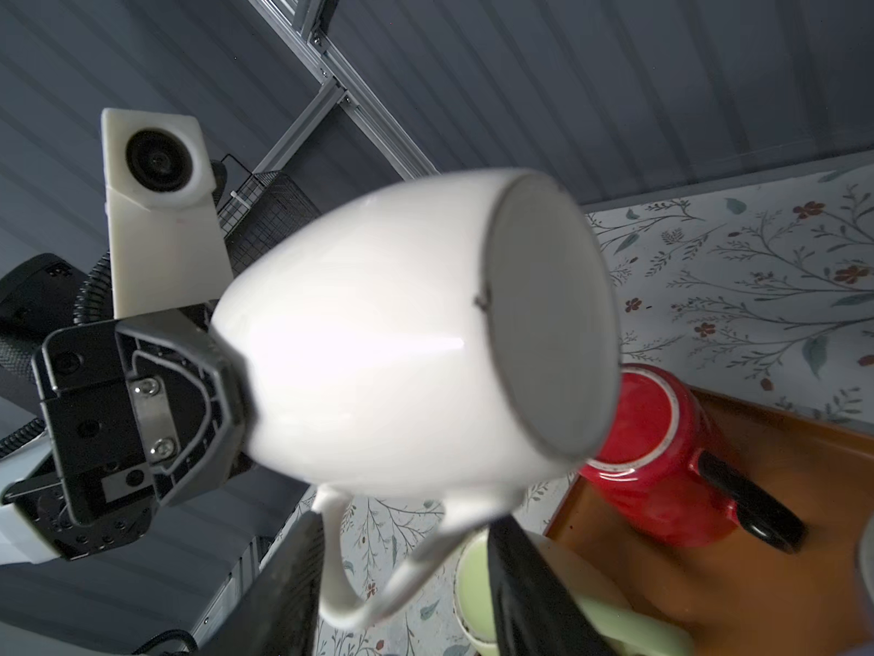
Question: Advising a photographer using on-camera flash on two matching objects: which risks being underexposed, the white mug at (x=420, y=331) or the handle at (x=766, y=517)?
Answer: the handle

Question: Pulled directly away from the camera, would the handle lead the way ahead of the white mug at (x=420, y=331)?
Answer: yes

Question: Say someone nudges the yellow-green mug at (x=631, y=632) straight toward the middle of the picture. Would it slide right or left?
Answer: left

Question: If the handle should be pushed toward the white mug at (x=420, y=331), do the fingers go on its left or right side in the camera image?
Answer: right

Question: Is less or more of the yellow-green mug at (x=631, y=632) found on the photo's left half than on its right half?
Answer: less

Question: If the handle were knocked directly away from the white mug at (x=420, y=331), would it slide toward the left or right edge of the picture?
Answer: right

